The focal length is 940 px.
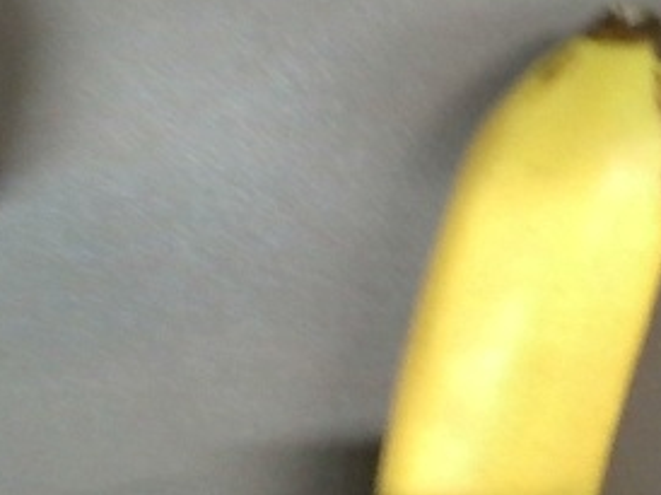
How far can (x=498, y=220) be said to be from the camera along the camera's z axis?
139mm

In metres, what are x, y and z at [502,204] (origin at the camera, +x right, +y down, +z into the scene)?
(0.026, -0.007, 0.139)

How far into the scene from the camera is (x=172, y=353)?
0.187m

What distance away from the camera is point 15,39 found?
0.184 meters

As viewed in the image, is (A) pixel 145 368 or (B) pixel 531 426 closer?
(B) pixel 531 426

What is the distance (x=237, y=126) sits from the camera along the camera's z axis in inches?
6.97

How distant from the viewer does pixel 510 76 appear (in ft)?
0.540

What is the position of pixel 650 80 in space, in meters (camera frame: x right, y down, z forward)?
(0.047, -0.025, 0.133)

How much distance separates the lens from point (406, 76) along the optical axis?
169 mm

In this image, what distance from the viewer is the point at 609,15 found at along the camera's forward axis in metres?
0.139

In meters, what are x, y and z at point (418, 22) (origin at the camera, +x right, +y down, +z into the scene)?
(0.016, -0.040, 0.167)

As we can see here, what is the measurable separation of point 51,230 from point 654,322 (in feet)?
0.376

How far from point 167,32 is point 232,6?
13 mm

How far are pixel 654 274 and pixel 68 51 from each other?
114 mm

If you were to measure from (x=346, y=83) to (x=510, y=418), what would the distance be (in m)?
0.069

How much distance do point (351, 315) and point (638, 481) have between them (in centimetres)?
6.3

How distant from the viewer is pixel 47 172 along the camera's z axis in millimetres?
187

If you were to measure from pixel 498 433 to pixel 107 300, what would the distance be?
8.5cm

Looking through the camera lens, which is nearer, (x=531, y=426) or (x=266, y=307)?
(x=531, y=426)

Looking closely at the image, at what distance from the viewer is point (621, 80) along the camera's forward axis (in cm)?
13.3

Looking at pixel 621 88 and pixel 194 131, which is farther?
pixel 194 131
